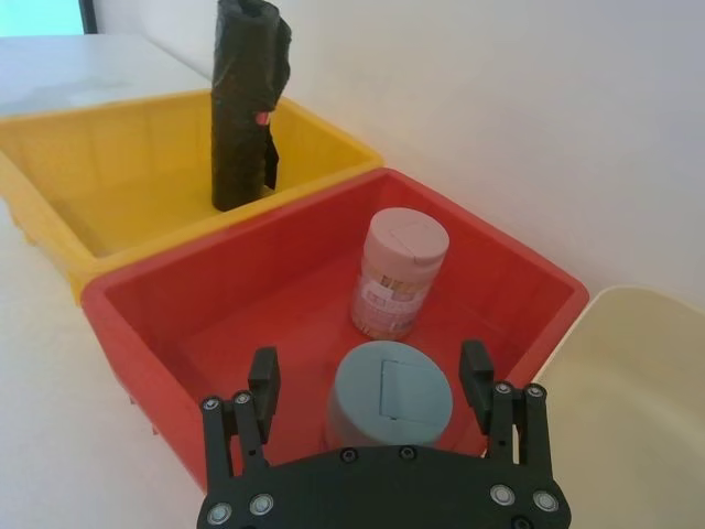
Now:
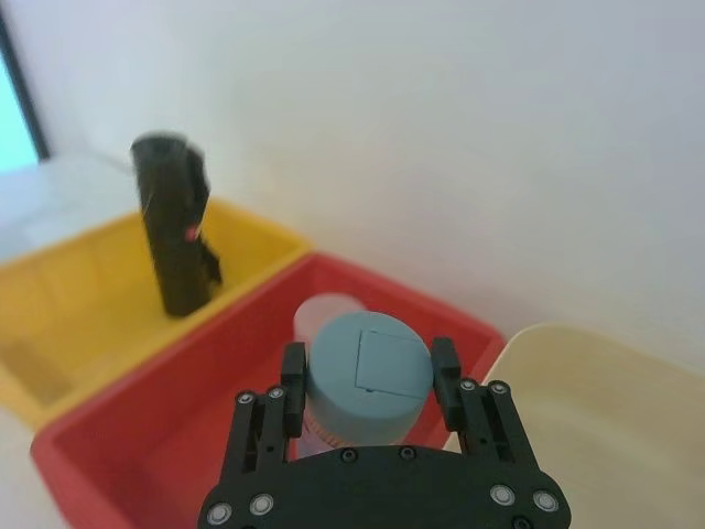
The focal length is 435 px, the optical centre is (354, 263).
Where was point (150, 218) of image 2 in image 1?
[221, 91]
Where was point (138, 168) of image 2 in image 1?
[221, 26]
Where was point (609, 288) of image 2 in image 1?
out of view
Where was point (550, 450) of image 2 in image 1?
[606, 419]
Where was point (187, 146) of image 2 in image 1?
[280, 15]
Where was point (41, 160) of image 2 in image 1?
[88, 34]
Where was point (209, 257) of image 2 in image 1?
[272, 152]
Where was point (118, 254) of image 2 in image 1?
[172, 132]
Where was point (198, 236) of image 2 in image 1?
[268, 124]
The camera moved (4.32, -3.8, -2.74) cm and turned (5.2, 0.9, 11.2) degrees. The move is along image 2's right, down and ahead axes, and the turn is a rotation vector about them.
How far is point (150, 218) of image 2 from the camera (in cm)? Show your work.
In image 1: (221, 91)
Lens distortion: small
Corrected for the turn = (221, 91) rotated by (-5.2, -0.9, -11.2) degrees = (191, 163)
Disparity in y = 163 - 218 = -55 px
Pixels from centre = 163 - 263 = -100 px
Depth = (focal length * move down - pixels from centre * move ahead) / disparity = (435 * (-3.8) - (-100) * (-2.74)) / (-55) = (-1653 - 274) / (-55) = -1927 / (-55) = 35.0 cm
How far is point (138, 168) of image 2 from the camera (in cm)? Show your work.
In image 1: (221, 26)
Lens distortion: small
Corrected for the turn = (221, 26) rotated by (-5.2, -0.9, -11.2) degrees = (181, 103)
Disparity in y = 103 - 168 = -65 px
Pixels from centre = 103 - 263 = -160 px
Depth = (focal length * move down - pixels from centre * move ahead) / disparity = (435 * (-3.8) - (-160) * (-2.74)) / (-65) = (-1653 - 438.4) / (-65) = -2091.4 / (-65) = 32.2 cm
